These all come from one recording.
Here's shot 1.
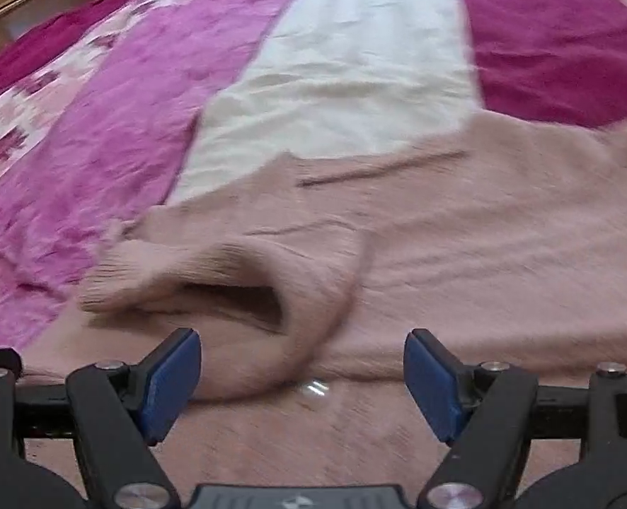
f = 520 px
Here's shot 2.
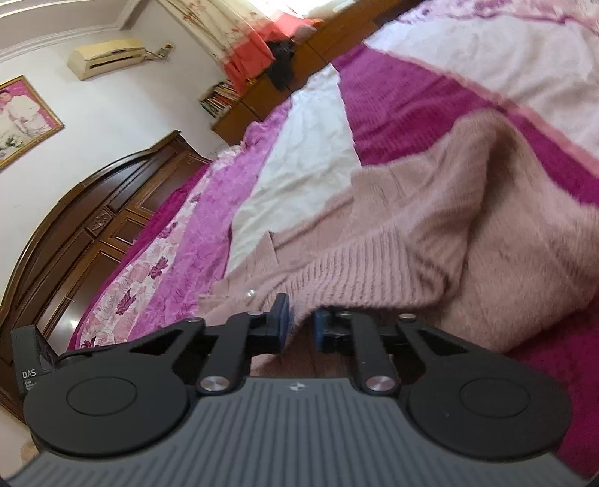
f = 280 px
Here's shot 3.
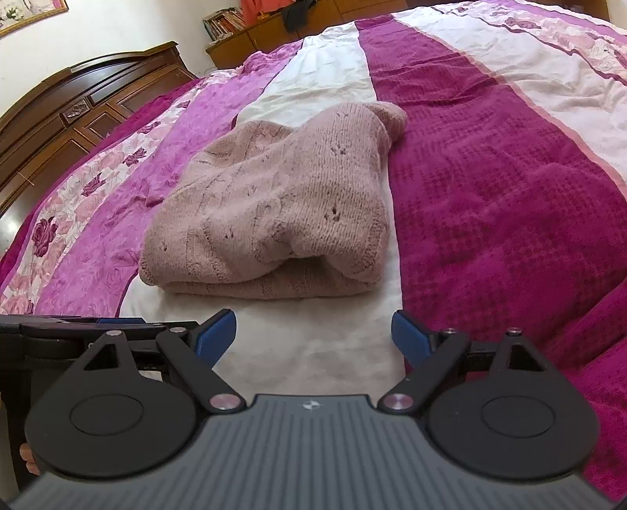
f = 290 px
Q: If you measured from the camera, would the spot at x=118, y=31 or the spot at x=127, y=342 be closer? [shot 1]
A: the spot at x=127, y=342
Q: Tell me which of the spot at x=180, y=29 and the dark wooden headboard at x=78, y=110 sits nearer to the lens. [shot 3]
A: the dark wooden headboard at x=78, y=110
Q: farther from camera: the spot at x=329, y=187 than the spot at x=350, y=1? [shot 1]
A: no
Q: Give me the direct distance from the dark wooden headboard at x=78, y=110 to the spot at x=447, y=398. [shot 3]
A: 1.66 m
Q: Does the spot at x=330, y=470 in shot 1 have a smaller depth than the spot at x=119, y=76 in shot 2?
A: yes
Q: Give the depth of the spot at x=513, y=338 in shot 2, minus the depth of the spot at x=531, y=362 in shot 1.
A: -0.12 m
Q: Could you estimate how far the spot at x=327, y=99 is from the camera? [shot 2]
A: 0.74 m
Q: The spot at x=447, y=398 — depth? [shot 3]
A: 0.05 m
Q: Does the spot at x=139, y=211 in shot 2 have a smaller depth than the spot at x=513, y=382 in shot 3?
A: no
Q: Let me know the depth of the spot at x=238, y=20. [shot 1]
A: 0.87 m
